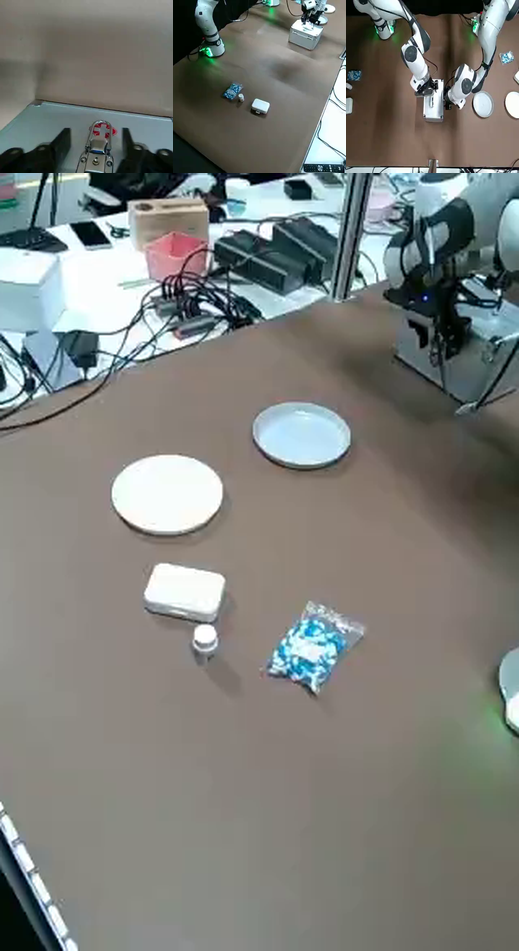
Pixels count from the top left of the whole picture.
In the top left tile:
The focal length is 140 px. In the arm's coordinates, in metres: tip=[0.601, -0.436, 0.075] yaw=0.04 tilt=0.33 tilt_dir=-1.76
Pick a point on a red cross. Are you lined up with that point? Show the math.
Red cross: pixel (102, 131)
Spot straight below the gripper: (97, 133)
Gap right in the image ≈ 0.005 m
Gap up in the image ≈ -0.006 m
Image right, in the arm's axes = (cos(yaw), sin(yaw)) = (cos(0.04), sin(0.04)) = (0.999, 0.040)
Image up, in the arm's axes = (-sin(yaw), cos(yaw)) = (-0.040, 0.999)
Move = gap right · image right + gap up · image up = 0.005 · (0.999, 0.040) + (-0.006) · (-0.040, 0.999) = (0.005, -0.006) m
Goal = tip + move = (0.601, -0.436) + (0.005, -0.006) = (0.606, -0.442) m
Length of the move = √(0.005² + (-0.006)²) = 0.008 m
Lined up (within 0.02 m)? 0.008 < 0.02, so yes
